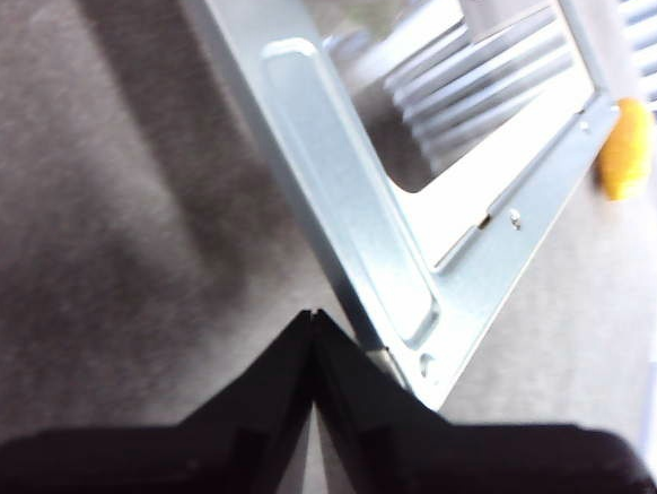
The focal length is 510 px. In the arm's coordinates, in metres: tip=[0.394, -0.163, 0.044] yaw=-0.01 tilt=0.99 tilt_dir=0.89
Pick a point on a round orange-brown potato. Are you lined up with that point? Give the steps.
Round orange-brown potato: pixel (628, 149)
Spot straight below the gripper: (316, 346)
Offset right in the image ≈ 0.386 m
Offset up in the image ≈ 0.201 m
Image right, in the arm's axes = (cos(yaw), sin(yaw)) = (cos(-0.01), sin(-0.01)) = (1.000, -0.010)
Image up, in the arm's axes = (-sin(yaw), cos(yaw)) = (0.010, 1.000)
Move = offset right × image right + offset up × image up = 0.386 × (1.000, -0.010) + 0.201 × (0.010, 1.000) = (0.388, 0.197) m
Target = tip + move = (0.394, -0.163) + (0.388, 0.197) = (0.782, 0.034) m
Distance to move = √(0.388² + 0.197²) = 0.435 m
Lined up (within 0.02 m)? 0.435 ≥ 0.02, so no
